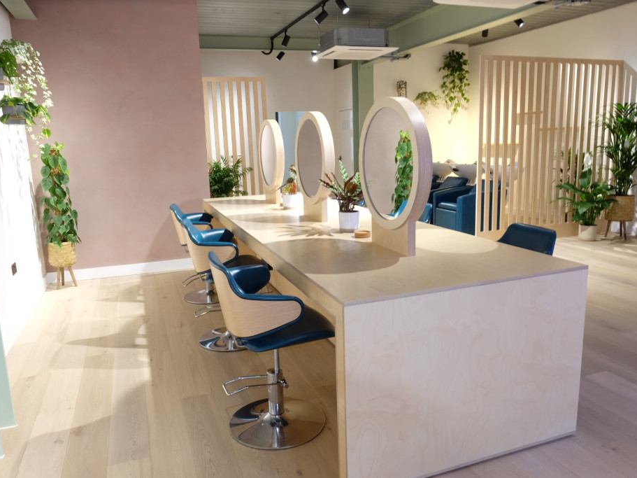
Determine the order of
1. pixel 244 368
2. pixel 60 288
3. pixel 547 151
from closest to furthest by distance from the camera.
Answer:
pixel 244 368 → pixel 60 288 → pixel 547 151

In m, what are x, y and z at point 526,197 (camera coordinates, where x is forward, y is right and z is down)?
(6.97, 2.73, -0.55)

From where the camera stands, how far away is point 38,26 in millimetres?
5034

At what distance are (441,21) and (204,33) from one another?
4.14 m

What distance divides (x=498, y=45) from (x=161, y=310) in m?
7.90

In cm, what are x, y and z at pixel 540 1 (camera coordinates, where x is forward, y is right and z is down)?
(376, 157, -168)

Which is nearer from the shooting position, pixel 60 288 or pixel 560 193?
pixel 60 288

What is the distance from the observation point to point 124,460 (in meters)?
2.38

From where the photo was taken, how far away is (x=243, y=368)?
3299 mm

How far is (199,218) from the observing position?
4.82m

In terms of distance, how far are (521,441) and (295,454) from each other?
1007 millimetres

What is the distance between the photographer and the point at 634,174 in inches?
281

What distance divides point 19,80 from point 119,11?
1.17m

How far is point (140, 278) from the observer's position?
18.2ft

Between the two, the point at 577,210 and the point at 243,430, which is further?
the point at 577,210

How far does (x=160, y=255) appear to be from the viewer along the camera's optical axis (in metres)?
5.80

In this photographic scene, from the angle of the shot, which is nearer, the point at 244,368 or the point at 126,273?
the point at 244,368

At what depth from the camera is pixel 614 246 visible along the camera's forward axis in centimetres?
651

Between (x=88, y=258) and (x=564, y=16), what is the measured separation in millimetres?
7302

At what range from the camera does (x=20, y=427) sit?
2.71 meters

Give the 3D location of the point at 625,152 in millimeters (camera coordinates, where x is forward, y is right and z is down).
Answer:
(6706, 3880, -1087)

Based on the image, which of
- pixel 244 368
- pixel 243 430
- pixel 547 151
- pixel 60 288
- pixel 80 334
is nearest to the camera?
pixel 243 430

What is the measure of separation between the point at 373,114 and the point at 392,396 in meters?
1.49
